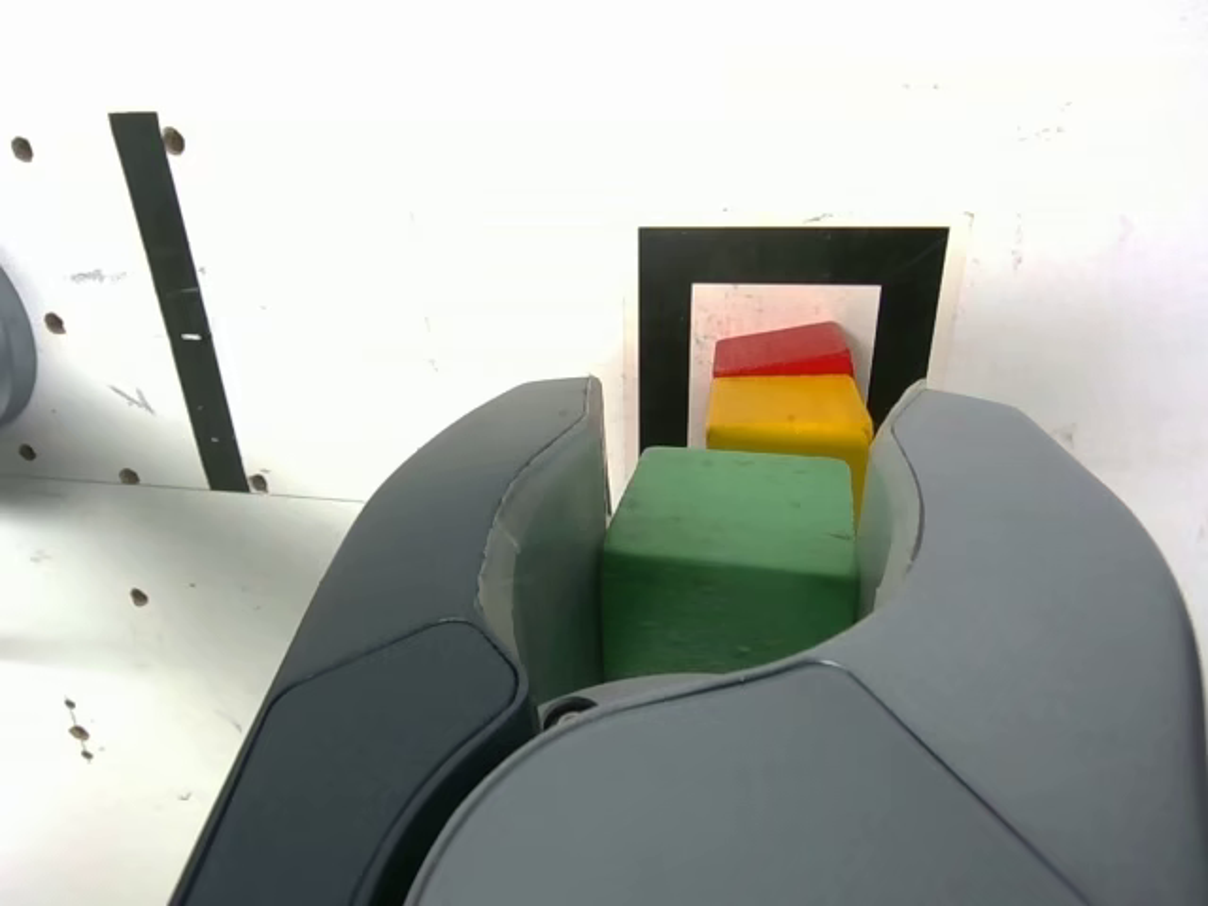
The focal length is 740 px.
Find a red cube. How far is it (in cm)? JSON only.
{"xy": [784, 348], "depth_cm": 23.1}
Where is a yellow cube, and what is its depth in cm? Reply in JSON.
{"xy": [791, 421], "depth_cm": 18.9}
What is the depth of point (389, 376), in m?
0.283
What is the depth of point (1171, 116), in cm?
20.7
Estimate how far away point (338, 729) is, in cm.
6.6
